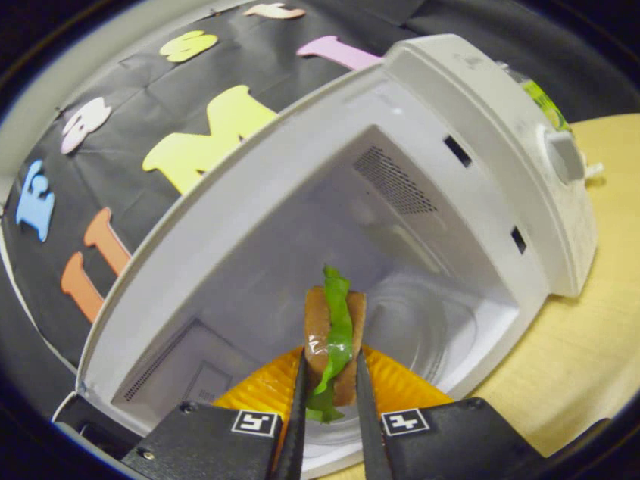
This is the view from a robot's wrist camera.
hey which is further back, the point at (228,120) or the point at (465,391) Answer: The point at (228,120).
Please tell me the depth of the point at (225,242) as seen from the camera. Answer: Around 0.115 meters.
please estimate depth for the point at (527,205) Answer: Around 0.120 meters.
